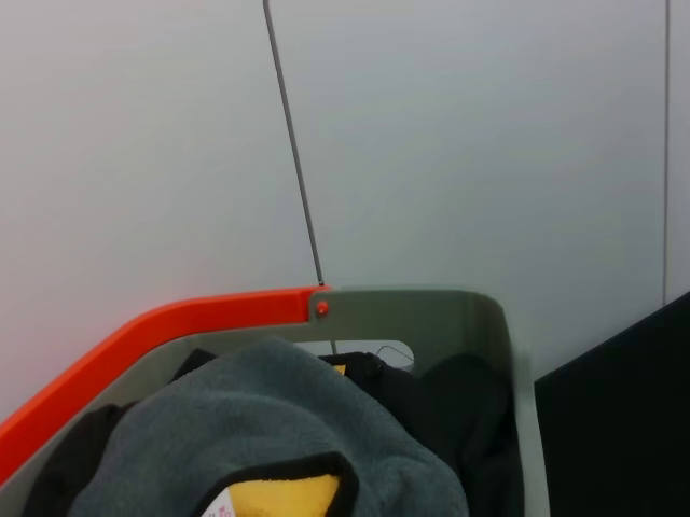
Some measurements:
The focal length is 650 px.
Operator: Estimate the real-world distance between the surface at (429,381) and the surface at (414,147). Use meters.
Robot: 0.250
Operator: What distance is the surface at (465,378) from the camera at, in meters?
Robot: 0.364
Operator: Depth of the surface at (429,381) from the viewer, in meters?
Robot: 0.370
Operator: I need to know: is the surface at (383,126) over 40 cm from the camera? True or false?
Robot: True.
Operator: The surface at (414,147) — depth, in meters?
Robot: 0.557
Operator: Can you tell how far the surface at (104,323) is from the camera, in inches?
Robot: 18.7
